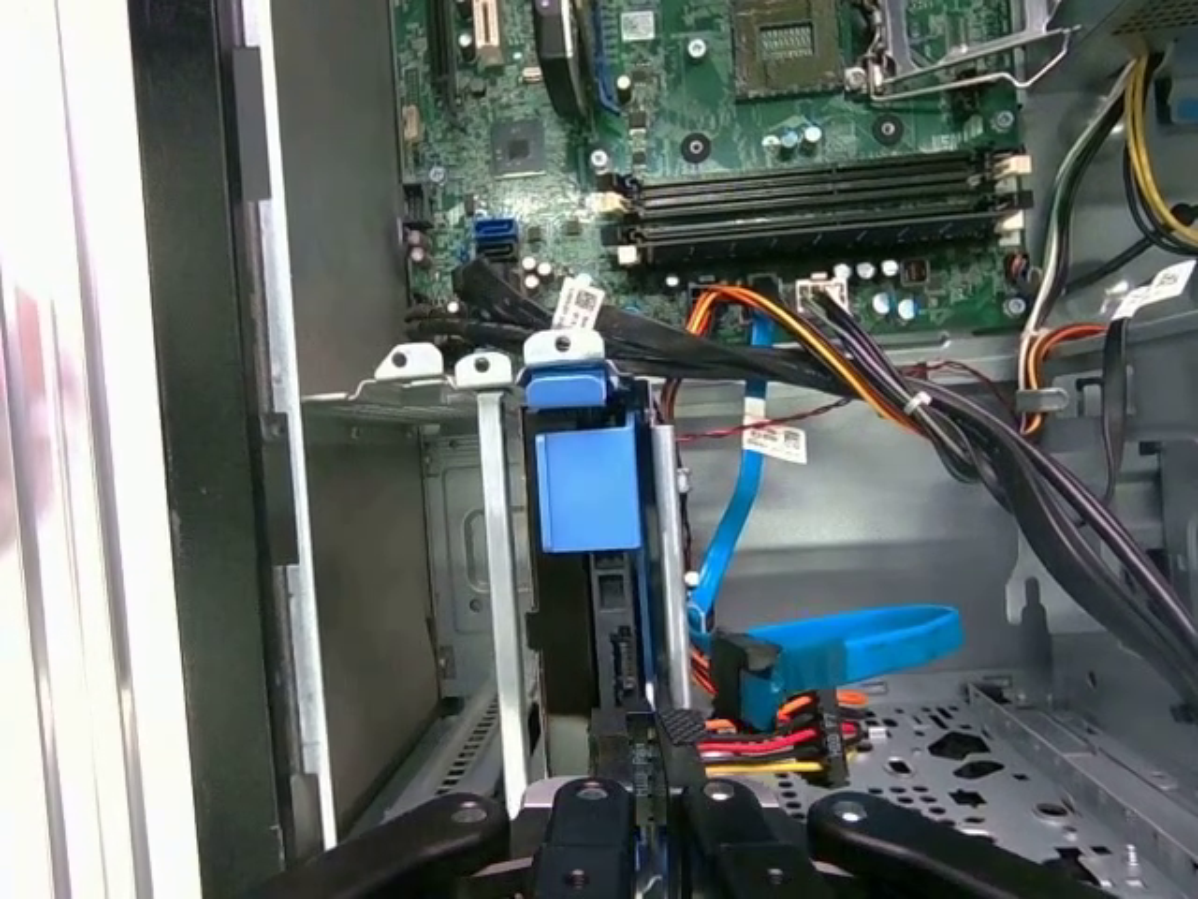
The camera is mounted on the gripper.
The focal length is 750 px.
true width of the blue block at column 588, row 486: 0.8 in
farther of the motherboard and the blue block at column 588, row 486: the motherboard
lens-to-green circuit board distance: 11.9 in
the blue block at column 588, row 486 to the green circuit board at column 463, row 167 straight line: 7.7 in
